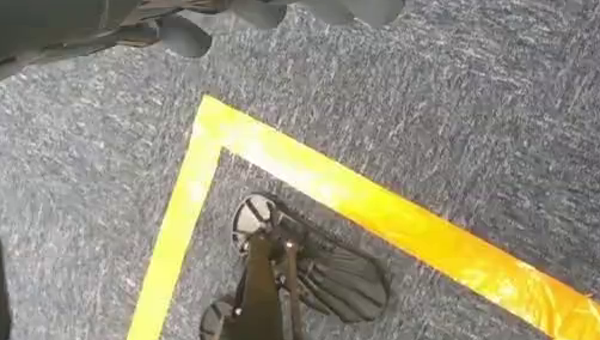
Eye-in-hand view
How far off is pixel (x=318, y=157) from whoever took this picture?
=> The depth is 55.4 cm.
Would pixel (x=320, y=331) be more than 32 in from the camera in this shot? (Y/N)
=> N
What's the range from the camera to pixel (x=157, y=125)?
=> Around 65.3 cm.
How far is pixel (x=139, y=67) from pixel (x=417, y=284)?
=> 42.1 cm
